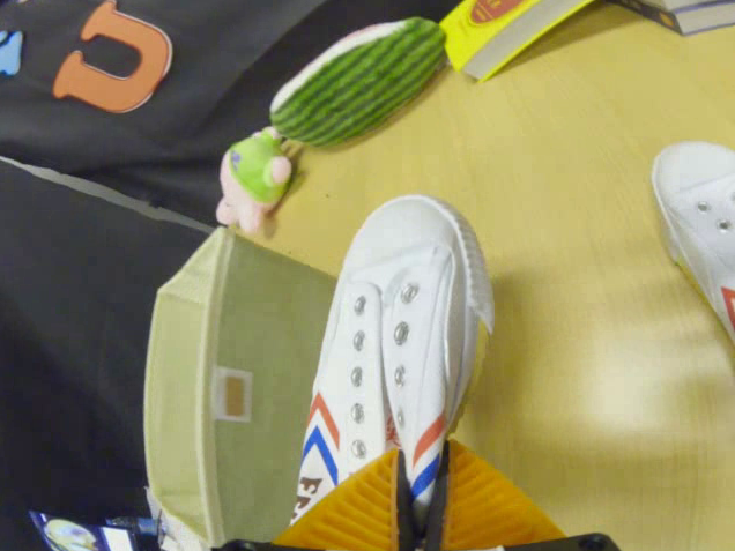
A string stretched from the olive fabric storage box at pixel x=217, y=386 to the watermelon-striped plush at pixel x=359, y=80 would measure 42.5 cm.
Measured from the camera, the spot at x=463, y=45 is 36.5 cm away.
distance from the spot at x=536, y=143 to the wooden table at pixel x=610, y=224 is roughly 12.6 cm
